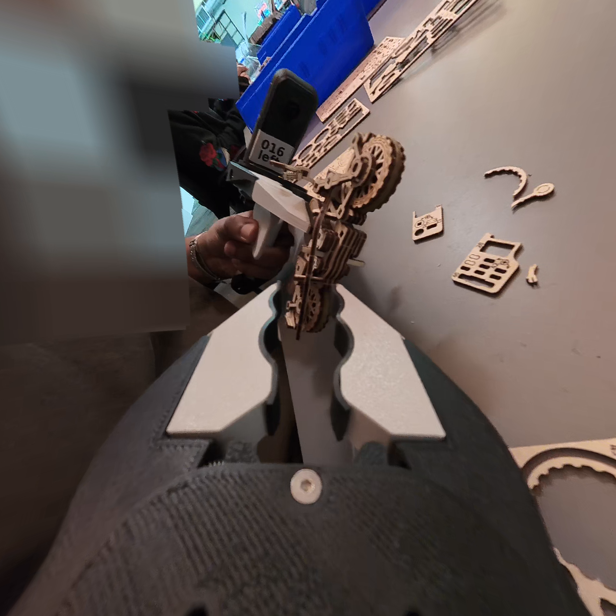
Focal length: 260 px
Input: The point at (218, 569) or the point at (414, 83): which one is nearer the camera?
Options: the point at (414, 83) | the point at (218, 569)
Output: the point at (218, 569)
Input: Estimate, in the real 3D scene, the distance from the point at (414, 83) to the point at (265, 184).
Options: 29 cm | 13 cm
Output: 29 cm
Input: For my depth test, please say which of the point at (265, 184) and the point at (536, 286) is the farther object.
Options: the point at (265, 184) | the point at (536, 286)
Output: the point at (265, 184)
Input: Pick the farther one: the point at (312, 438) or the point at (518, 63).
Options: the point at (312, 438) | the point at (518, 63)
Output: the point at (518, 63)
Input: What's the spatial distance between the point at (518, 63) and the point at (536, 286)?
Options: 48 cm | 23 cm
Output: 23 cm
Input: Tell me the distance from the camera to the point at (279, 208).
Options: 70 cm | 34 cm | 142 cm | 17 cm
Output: 17 cm
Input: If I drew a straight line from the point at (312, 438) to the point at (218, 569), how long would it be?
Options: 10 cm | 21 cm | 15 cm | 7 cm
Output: 15 cm
